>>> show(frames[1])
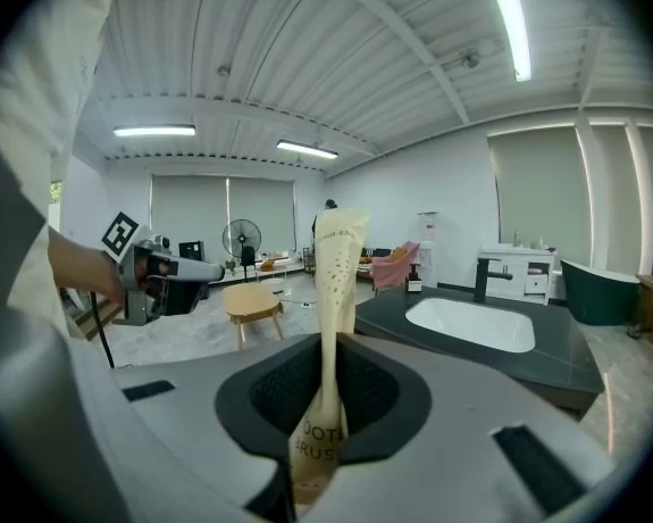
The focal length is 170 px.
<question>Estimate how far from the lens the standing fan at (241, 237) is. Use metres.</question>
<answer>3.25 metres</answer>
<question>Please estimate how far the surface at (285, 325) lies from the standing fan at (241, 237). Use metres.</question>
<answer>2.18 metres</answer>
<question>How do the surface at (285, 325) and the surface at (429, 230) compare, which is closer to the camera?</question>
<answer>The surface at (285, 325)</answer>
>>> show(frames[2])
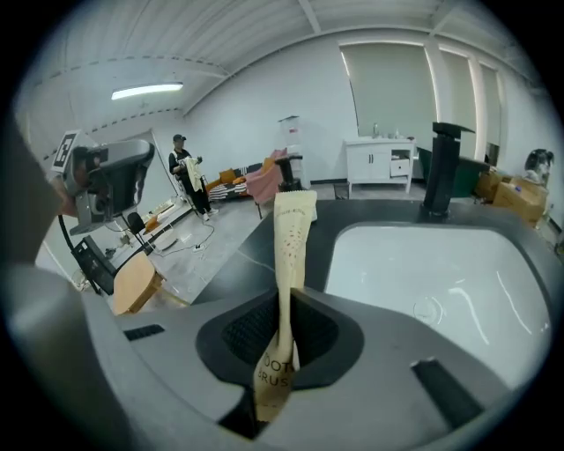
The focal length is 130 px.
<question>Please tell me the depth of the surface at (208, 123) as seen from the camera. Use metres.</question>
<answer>2.66 metres</answer>
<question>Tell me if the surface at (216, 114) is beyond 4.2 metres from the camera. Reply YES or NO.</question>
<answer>NO</answer>
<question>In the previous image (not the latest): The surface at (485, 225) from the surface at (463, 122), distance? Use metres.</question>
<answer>1.62 metres</answer>
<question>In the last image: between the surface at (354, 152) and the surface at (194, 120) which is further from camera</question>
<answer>The surface at (194, 120)</answer>
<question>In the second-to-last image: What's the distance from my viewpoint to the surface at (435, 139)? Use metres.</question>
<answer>2.30 metres</answer>
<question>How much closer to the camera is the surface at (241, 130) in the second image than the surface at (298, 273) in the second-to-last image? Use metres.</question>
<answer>2.08 metres</answer>
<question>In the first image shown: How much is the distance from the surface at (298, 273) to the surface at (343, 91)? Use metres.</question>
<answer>4.02 metres</answer>
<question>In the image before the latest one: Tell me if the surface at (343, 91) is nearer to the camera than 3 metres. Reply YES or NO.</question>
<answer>YES</answer>
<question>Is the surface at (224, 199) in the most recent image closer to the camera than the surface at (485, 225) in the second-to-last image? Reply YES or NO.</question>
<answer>NO</answer>
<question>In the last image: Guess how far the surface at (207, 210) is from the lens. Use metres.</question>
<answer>2.60 metres</answer>
